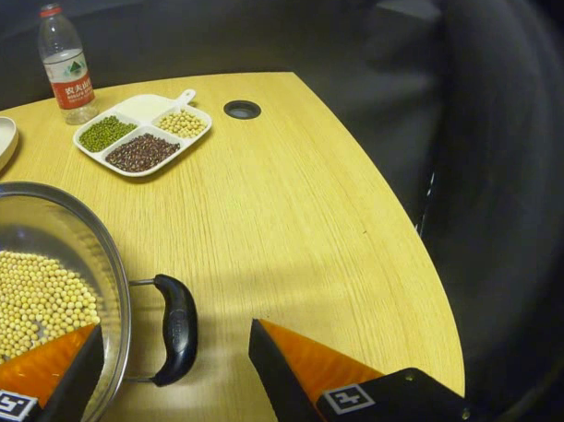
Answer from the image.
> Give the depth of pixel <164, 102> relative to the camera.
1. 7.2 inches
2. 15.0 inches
2
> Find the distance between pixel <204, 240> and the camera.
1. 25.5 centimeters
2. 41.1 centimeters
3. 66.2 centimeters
1
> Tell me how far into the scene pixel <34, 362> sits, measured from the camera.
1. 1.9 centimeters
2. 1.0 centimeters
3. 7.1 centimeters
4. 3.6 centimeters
3
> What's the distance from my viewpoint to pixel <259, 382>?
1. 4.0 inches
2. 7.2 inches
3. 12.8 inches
2
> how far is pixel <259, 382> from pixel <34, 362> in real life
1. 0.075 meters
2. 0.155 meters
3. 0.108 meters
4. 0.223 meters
2
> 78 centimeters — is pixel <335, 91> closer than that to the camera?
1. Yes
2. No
1
